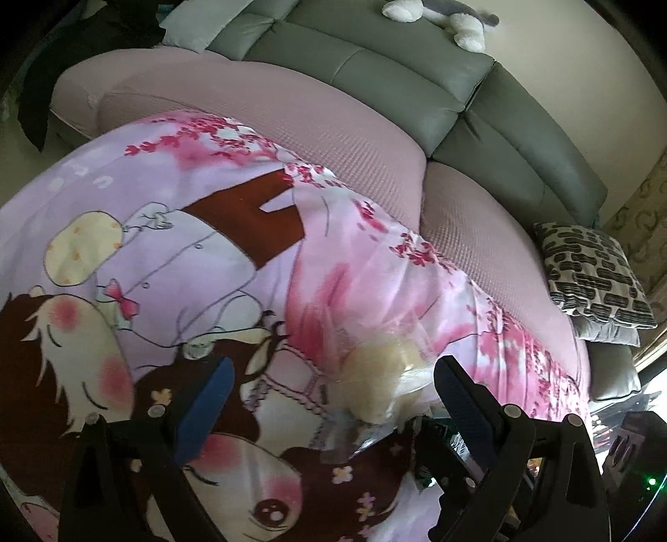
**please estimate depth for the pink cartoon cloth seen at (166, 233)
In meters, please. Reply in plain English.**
The distance from the camera to the pink cartoon cloth seen at (166, 233) is 0.140 meters.

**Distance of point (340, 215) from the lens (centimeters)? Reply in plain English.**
The distance between the lens and point (340, 215) is 23.2 centimeters.

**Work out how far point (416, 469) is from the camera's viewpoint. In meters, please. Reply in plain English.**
Seen from the camera, point (416, 469) lies at a depth of 0.133 meters.

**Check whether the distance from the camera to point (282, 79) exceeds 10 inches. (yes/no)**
Yes

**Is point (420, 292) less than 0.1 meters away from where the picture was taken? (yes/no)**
No

